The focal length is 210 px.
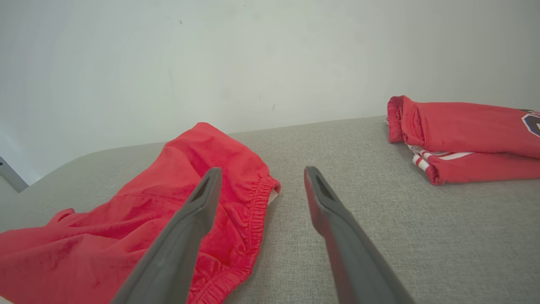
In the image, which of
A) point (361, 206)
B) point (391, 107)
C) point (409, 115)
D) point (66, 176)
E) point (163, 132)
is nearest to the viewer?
point (361, 206)

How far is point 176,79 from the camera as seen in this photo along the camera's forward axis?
580 mm

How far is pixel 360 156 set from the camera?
27.8 centimetres

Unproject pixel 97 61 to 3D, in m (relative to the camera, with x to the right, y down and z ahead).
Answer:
(-0.505, -0.308, 0.584)

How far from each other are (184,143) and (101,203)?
149 millimetres

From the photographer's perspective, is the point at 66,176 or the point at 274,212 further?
the point at 66,176

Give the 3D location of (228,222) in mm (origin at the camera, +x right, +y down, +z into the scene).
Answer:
(-40, 52, 198)

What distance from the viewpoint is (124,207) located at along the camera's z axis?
24.6 centimetres

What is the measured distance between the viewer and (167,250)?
0.214 feet

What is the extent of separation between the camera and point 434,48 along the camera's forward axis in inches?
17.94

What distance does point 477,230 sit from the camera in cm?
16.7

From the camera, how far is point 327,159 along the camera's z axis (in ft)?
0.94

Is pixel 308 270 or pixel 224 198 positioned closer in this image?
pixel 308 270

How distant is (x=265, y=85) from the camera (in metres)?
0.56

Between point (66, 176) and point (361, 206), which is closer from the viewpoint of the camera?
point (361, 206)

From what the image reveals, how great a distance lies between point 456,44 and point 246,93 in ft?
1.66

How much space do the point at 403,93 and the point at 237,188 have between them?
518 millimetres

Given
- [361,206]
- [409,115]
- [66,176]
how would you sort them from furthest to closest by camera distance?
[66,176], [409,115], [361,206]

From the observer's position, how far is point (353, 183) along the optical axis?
23.6 cm

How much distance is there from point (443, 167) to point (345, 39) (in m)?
0.40

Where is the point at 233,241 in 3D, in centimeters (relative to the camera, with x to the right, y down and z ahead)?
(-3.4, 6.7, 18.8)

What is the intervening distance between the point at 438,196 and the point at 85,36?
2.829 feet

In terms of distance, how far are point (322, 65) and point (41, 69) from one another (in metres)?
0.86
